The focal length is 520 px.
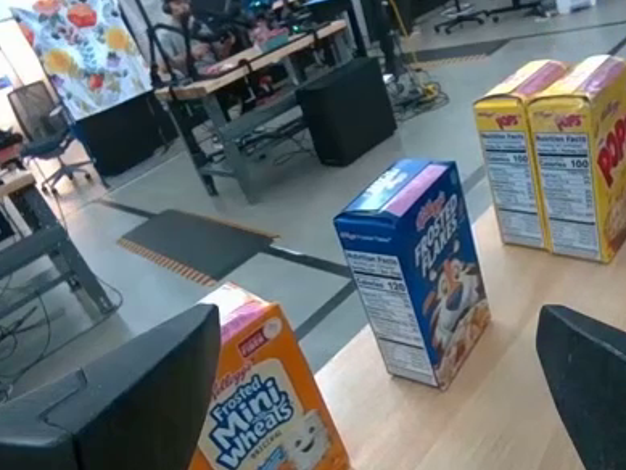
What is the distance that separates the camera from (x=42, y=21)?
4.504 metres

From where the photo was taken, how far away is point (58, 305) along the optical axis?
3.157 meters

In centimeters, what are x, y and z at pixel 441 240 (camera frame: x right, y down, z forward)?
(7.3, 0.3, 29.2)

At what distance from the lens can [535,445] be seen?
0.259 m

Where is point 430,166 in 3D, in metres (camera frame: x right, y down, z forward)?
(0.068, -0.039, 0.296)

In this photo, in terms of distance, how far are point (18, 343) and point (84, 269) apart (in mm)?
541

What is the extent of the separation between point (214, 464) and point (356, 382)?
0.136 metres

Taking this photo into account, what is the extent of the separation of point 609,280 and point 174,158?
5.216 metres

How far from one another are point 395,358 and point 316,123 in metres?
3.387

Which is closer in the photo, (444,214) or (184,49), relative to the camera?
(444,214)

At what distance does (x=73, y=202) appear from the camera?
5140mm

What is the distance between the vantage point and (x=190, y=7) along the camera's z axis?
143.94 inches

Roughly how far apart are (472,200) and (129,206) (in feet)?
9.702

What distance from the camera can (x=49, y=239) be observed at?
277.0 cm

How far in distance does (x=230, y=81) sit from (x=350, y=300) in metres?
1.815

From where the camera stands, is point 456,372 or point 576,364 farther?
point 456,372

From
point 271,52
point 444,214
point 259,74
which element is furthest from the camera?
point 259,74

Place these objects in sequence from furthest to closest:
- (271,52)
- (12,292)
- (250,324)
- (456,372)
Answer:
(271,52), (12,292), (456,372), (250,324)

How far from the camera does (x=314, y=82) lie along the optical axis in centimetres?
350.7

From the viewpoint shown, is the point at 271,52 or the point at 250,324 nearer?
the point at 250,324

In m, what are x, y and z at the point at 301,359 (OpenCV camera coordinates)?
(-0.005, 0.059, 0.249)

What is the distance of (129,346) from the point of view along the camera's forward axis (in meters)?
0.084

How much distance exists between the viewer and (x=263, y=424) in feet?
0.788
